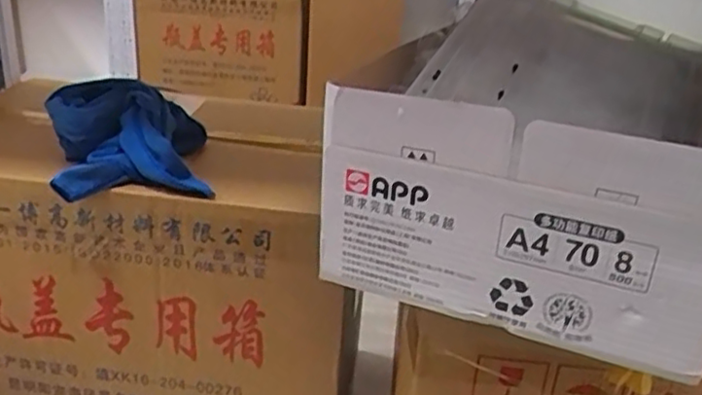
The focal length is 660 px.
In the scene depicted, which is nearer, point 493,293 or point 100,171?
point 493,293

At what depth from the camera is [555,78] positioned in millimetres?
659

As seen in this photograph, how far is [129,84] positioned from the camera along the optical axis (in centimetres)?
81.3

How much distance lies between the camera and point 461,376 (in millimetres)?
608

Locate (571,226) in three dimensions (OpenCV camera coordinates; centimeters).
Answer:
(15.7, 2.0, 47.5)

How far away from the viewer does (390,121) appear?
512 mm

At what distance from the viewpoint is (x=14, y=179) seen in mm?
750

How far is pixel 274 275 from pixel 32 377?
36.7cm

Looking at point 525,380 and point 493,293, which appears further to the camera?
point 525,380

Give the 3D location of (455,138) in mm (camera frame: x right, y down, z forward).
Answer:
(77, -43, 487)

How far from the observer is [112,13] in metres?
2.388

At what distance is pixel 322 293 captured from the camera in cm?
74.9

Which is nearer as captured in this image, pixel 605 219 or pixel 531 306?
pixel 605 219

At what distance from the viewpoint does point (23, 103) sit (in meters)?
1.078

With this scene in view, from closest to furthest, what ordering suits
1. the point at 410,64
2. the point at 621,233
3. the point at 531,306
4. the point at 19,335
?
the point at 621,233, the point at 531,306, the point at 410,64, the point at 19,335

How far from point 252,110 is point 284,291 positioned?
44.3 centimetres

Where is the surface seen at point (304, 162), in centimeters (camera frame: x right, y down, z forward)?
(-6.1, -4.6, 87.4)

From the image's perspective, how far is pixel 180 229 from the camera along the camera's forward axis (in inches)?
29.25

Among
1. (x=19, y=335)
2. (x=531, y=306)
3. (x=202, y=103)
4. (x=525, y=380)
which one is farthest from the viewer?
(x=202, y=103)

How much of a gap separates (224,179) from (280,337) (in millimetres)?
235

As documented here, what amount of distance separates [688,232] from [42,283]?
2.279ft

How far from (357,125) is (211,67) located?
2.033 m
